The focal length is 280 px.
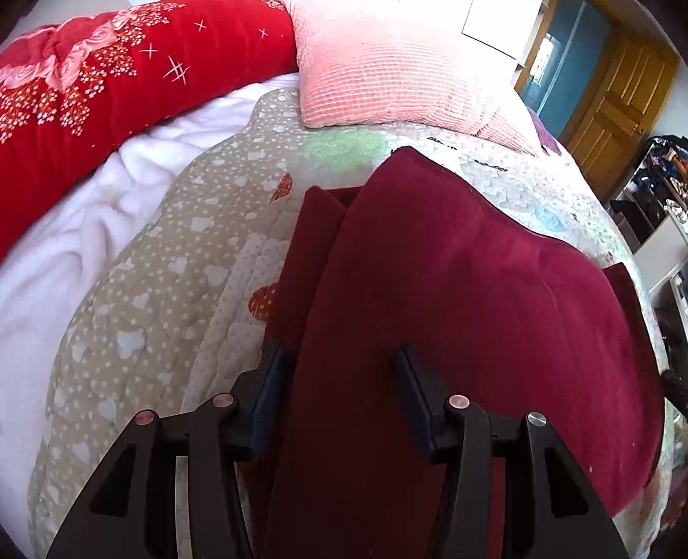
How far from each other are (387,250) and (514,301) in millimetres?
91

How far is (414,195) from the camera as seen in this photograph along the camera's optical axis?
0.149m

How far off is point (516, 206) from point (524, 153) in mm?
217

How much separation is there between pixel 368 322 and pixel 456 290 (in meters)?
0.055

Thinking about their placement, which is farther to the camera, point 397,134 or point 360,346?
point 397,134

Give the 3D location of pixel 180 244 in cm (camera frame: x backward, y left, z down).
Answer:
(-15.5, 10.6, -2.3)

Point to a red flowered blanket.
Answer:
[97, 81]

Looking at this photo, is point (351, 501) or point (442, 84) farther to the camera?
point (442, 84)

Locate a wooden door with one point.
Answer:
(620, 94)

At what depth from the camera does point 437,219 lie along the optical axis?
5.76 inches

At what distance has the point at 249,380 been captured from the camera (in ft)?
0.284

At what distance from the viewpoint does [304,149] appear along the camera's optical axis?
23.7 centimetres

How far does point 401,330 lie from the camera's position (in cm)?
12.3

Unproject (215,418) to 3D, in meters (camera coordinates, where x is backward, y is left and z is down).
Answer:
(-0.064, 0.036, 0.039)

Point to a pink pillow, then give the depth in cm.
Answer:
[387, 68], 23.0 cm

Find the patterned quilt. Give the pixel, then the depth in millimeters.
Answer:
(156,306), 128 millimeters

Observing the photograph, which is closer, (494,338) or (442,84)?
(494,338)

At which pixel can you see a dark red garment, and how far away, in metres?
(454, 314), 0.133 metres

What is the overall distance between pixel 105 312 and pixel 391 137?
30.1 cm

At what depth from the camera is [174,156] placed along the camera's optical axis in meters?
0.212

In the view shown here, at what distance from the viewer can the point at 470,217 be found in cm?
15.6

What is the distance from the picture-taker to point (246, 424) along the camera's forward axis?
0.222 ft
